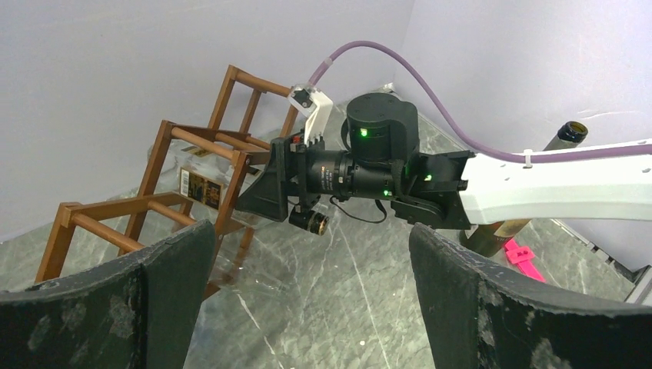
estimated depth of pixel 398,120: 12.6 in
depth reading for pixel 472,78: 29.9 in
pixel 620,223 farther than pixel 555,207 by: 13.8 in
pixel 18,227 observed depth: 22.2 in
